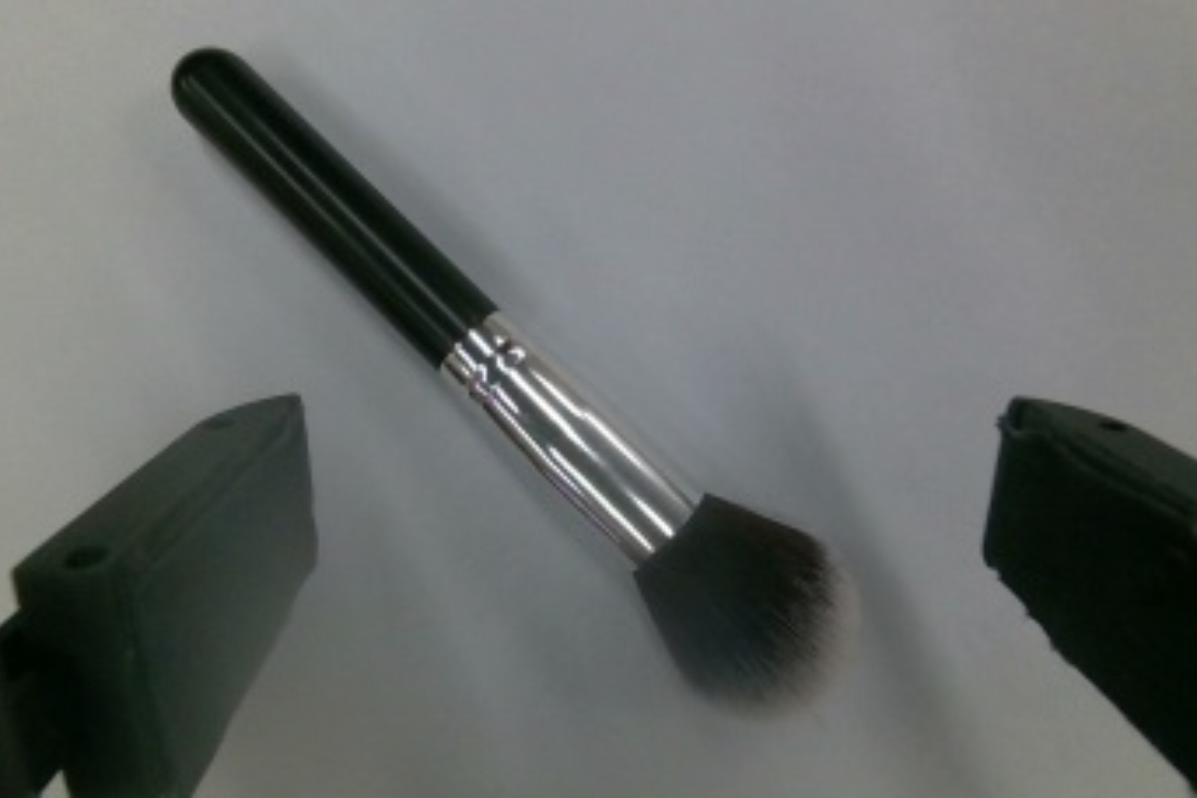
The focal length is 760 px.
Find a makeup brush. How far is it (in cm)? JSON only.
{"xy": [743, 586], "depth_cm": 12.7}
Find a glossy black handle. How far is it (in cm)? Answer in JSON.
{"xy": [376, 246], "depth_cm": 14.0}
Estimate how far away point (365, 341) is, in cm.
15.5
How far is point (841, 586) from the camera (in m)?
0.136
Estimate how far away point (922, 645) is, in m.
0.147
